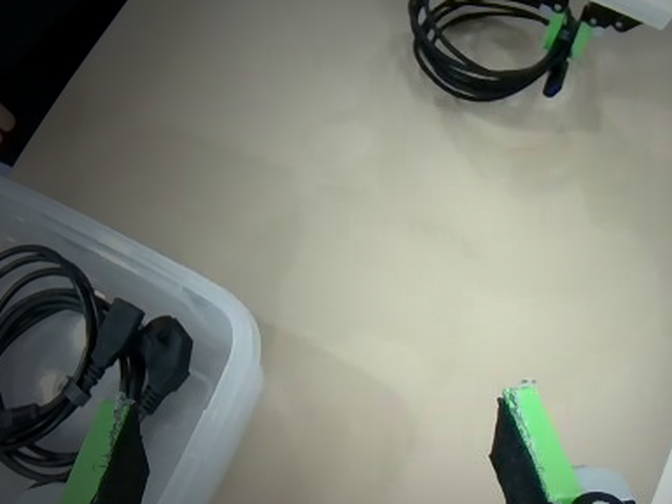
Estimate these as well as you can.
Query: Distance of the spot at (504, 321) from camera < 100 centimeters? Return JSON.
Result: {"estimate": true}
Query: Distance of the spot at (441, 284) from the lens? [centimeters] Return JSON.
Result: {"estimate_cm": 44.6}
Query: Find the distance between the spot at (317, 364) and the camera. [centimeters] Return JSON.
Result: {"estimate_cm": 43.7}
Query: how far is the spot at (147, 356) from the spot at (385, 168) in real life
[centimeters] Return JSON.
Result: {"estimate_cm": 22.5}
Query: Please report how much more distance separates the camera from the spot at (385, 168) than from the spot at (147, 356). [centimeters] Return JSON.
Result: {"estimate_cm": 7.9}
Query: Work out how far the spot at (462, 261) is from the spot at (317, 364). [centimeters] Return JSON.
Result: {"estimate_cm": 12.6}
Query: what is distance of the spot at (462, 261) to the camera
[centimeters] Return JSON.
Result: {"estimate_cm": 44.9}
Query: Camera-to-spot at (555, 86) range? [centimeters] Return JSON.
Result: {"estimate_cm": 45.7}
